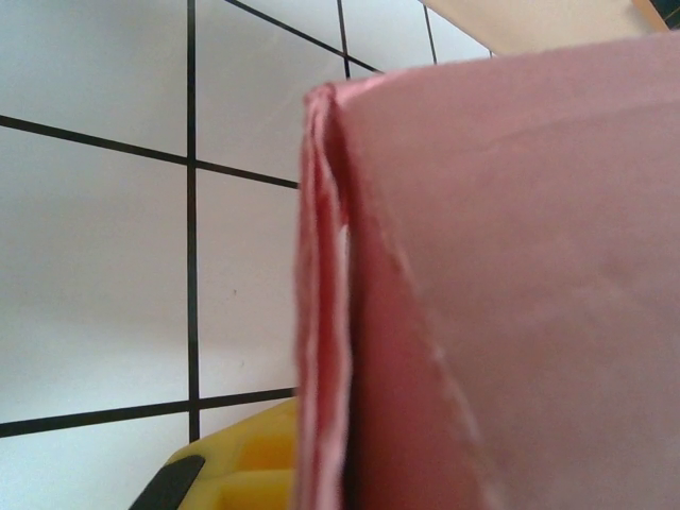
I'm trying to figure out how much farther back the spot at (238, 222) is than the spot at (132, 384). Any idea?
1.7 inches
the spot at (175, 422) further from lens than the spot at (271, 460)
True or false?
true
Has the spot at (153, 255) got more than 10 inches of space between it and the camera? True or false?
false
